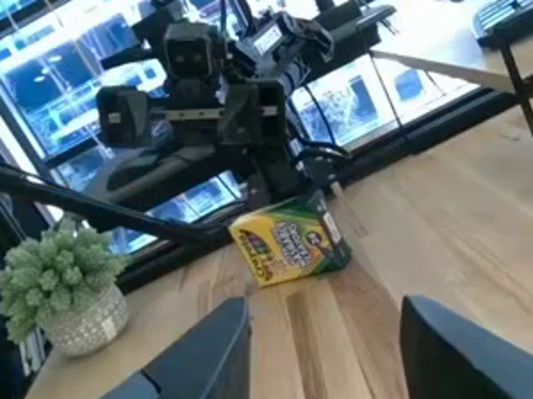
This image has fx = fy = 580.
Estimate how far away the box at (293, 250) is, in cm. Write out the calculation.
True size ≈ 7.5 cm
Edge pixels: (278, 205), (302, 276)
Size in the image = √((302 - 278)² + (276 - 205)²) = 75 px
Depth = focal length · true size / size in the image = 580 · 7.5 / 75 = 58.0 cm
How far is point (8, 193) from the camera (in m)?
0.718
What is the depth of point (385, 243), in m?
0.561
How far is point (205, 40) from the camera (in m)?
0.582
